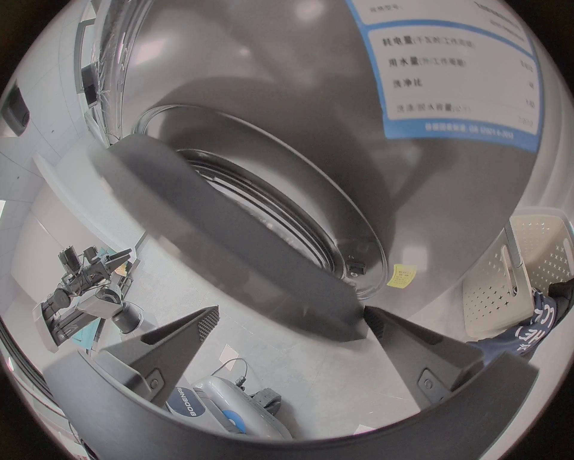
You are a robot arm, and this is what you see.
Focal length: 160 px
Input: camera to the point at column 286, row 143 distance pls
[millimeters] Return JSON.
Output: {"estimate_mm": 66}
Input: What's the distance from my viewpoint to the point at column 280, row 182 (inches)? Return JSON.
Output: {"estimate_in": 3.9}
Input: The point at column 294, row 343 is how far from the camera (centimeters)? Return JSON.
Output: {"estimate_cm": 52.3}
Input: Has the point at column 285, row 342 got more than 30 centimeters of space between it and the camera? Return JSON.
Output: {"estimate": true}
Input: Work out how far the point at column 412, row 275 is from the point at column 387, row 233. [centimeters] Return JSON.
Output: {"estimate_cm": 6.0}
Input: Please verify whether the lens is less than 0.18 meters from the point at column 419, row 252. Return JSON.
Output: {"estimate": true}
